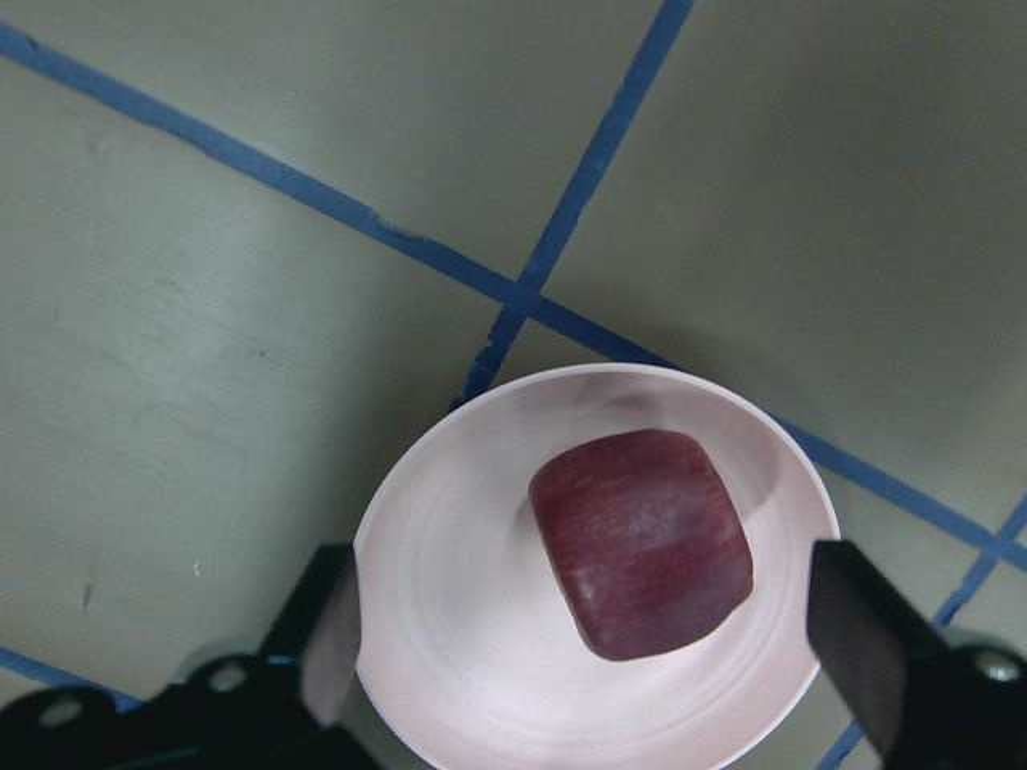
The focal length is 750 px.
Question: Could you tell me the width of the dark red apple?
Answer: Roughly 6.3 cm.

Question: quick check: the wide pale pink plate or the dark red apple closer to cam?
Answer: The dark red apple.

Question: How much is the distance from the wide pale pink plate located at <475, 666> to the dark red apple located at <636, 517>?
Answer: Roughly 13.2 cm.

